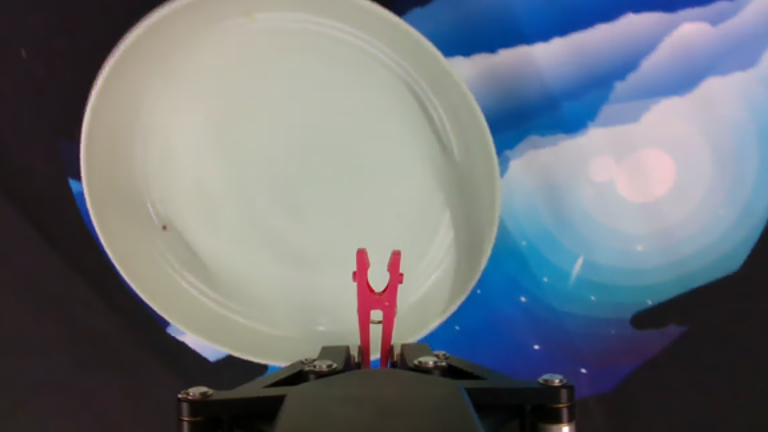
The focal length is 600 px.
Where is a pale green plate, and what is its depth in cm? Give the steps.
Position in the image: (215, 111)
Edge pixels: (87, 202), (488, 130)
Size in pixels = sqrt((488 - 87)**2 + (202 - 130)**2) = 407 px
True size ~ 19.6 cm
Distance from the camera = focal length * true size / size in pixels = 600 * 19.6 / 407 = 28.9 cm
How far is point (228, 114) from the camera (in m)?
0.298
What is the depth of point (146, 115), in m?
0.293
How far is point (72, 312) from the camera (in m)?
0.364
